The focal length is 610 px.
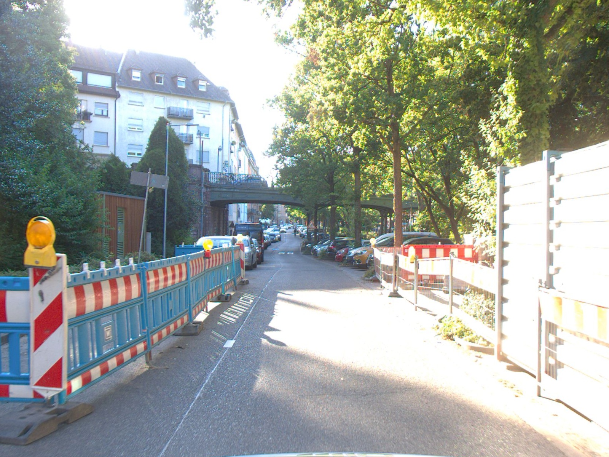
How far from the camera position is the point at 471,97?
21.1m

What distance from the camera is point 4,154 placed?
1595 cm

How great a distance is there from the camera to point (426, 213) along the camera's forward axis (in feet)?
188

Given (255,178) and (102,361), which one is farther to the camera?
(255,178)

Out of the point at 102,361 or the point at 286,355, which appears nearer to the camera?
the point at 102,361

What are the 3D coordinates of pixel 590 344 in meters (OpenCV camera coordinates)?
(2.35, 0.90, 5.02)

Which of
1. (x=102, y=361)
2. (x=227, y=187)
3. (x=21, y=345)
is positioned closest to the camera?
(x=102, y=361)

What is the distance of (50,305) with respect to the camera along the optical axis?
188 inches

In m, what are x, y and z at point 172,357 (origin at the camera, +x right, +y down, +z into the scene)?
(-1.56, 1.46, 7.30)

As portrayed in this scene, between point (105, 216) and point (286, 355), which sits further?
point (105, 216)

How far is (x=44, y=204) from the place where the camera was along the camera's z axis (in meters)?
18.3

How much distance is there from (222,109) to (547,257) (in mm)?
74495

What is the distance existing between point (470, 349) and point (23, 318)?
214 inches

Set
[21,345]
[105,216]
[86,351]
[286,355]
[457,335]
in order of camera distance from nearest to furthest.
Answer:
[86,351] → [286,355] → [21,345] → [457,335] → [105,216]

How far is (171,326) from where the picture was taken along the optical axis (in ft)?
26.5

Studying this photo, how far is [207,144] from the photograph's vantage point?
7680 cm

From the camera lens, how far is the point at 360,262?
2844 centimetres

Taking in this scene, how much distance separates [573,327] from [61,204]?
1720cm

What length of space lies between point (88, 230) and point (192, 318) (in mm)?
12018

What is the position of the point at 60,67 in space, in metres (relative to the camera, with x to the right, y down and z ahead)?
(-6.21, -3.90, 15.72)

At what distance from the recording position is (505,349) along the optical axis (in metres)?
7.27

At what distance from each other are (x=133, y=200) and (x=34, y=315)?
2538cm

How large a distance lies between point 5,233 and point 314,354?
13178 mm
